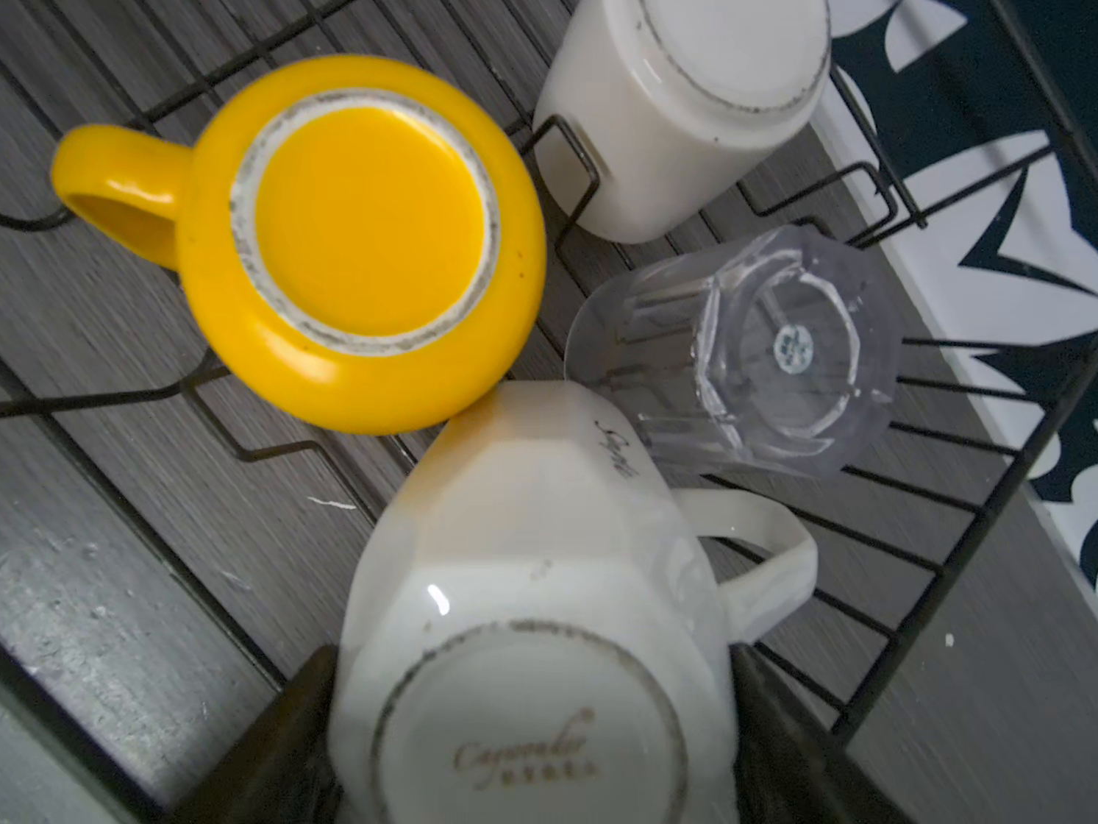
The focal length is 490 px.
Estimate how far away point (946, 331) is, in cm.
32.7
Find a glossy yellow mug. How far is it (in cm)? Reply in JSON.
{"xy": [344, 221], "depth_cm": 9.4}
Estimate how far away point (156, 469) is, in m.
0.189
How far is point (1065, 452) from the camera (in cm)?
33.1
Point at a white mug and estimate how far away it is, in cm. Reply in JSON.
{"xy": [535, 693], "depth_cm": 6.5}
